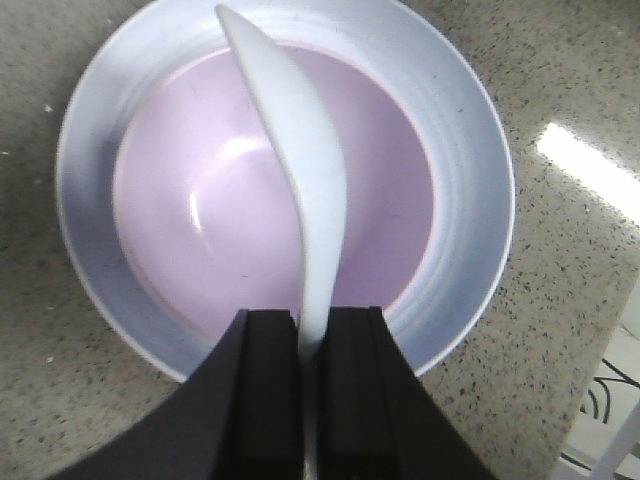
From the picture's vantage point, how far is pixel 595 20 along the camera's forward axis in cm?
32.8

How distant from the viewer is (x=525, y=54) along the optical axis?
1.043 feet

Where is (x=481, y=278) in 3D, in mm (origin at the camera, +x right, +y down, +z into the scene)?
(86, 29, 247)

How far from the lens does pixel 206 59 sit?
22.3cm

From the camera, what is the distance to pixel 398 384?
0.09 m

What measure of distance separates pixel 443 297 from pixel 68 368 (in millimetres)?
186

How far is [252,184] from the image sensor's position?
259 mm

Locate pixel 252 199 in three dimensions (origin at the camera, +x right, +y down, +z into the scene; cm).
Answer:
(-3.0, -1.0, 25.7)

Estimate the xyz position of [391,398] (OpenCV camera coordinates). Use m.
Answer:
(0.014, 0.031, 0.087)

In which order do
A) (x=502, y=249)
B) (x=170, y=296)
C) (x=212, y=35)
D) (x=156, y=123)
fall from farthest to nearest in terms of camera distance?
(x=212, y=35)
(x=502, y=249)
(x=156, y=123)
(x=170, y=296)

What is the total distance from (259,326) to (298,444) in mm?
35

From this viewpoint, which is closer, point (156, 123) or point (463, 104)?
point (156, 123)

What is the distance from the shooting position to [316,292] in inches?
4.24

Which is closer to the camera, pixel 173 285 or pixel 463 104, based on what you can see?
pixel 173 285

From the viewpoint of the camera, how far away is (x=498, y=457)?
0.26m

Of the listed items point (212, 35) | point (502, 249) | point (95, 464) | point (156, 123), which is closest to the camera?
point (95, 464)

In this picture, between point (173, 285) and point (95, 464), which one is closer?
point (95, 464)

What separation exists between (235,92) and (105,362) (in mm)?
145

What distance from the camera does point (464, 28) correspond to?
318 mm

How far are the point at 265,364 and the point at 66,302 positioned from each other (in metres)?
0.18

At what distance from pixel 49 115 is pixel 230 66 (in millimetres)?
104

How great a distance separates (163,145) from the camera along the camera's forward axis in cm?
23.4

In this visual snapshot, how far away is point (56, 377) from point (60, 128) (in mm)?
124
